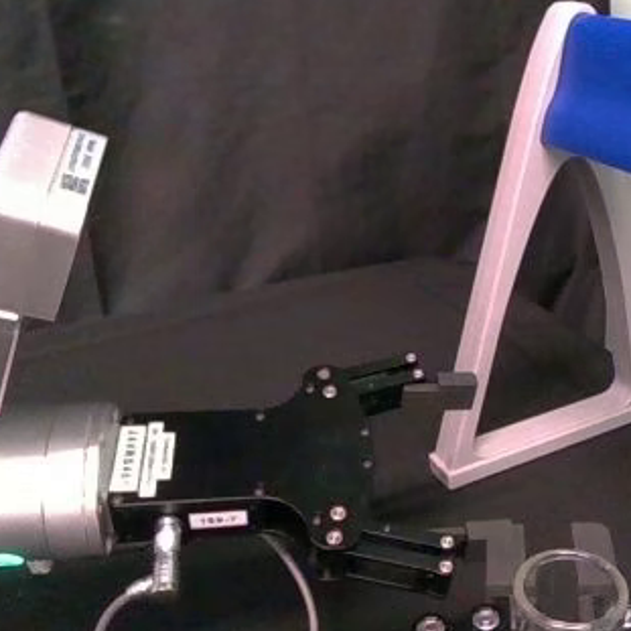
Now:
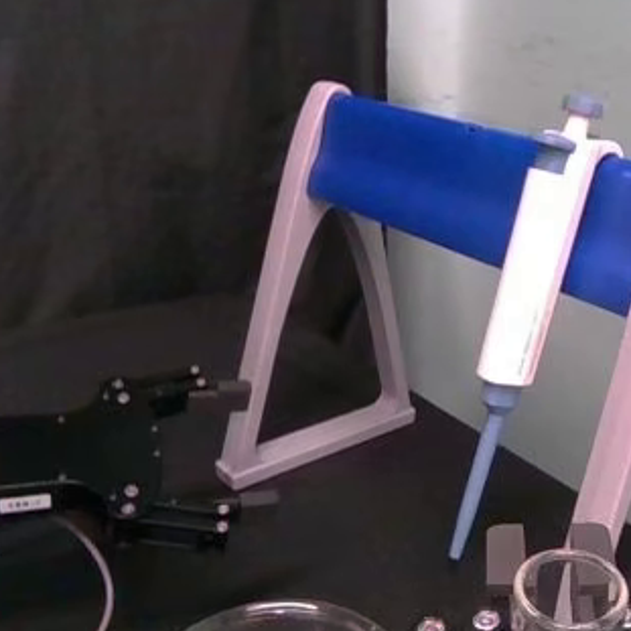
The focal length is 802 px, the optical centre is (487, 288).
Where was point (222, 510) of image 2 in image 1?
[445, 543]
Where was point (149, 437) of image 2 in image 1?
[358, 443]
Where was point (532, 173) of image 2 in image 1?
out of view
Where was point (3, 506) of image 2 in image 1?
[194, 521]
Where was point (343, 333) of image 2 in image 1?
[555, 301]
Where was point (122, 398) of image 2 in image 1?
[329, 392]
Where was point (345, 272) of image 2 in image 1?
[559, 234]
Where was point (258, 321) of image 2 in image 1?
[480, 295]
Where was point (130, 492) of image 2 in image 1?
[337, 514]
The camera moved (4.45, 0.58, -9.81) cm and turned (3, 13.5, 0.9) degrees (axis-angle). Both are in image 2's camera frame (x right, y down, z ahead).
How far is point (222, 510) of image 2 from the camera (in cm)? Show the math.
Match in image 1: (445, 543)
Lens distortion: small
With the camera's turn undone = (445, 543) rotated by (-3, -13.5, -0.9) degrees = (251, 604)
Disparity in y = 604 - 510 = 94 px
Pixels from centre = 604 - 288 = 316 px
Depth = (focal length * move down - pixels from centre * move ahead) / disparity = (802 * 0.58 - 316 * (-9.81)) / 94 = (465.16 - (-3099.96)) / 94 = 3565.12 / 94 = 37.9 cm
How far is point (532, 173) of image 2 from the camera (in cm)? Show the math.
Match in image 1: out of view, so can't triangulate
Depth ≈ 36.3 cm
